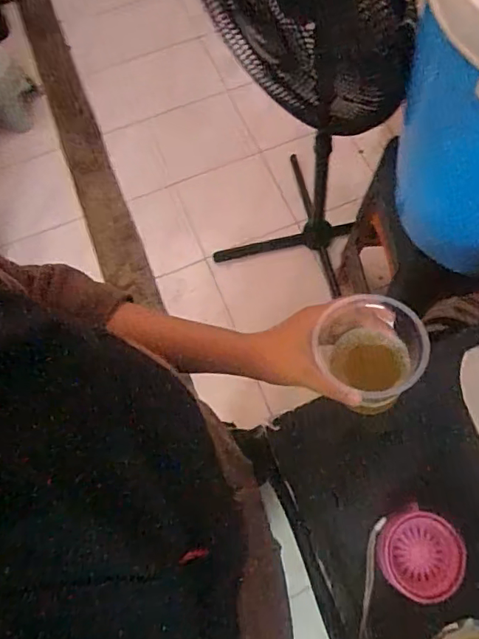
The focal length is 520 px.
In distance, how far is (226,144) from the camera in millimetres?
1728

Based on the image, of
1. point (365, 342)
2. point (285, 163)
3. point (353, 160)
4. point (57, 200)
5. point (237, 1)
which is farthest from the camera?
point (57, 200)

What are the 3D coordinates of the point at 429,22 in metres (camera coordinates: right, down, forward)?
(0.222, -0.348, 0.564)

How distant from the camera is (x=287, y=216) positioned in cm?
169.0

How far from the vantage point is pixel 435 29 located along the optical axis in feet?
1.869

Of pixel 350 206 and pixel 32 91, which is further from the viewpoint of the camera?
pixel 32 91

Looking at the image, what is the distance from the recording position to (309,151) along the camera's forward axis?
5.552 ft

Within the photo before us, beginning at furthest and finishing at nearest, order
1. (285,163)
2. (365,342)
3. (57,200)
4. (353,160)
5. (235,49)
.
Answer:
(57,200)
(285,163)
(353,160)
(235,49)
(365,342)

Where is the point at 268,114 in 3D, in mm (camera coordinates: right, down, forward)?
(101, -692, 1695)

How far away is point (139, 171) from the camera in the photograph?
185.1 cm

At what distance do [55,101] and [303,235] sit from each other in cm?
112.3

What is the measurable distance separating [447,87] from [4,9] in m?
1.941

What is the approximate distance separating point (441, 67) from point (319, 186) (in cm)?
101.1

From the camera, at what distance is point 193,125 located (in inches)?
70.81

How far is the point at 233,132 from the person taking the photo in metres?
1.725

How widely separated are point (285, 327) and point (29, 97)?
1901 mm

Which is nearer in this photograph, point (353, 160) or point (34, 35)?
point (353, 160)

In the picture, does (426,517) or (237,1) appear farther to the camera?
(237,1)

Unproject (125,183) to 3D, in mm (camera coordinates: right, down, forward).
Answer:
(-395, -484, 1835)

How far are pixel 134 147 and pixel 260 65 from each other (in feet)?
3.416

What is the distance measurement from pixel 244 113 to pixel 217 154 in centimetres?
17.0

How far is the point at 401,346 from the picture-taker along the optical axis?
452 millimetres

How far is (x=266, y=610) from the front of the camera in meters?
0.320
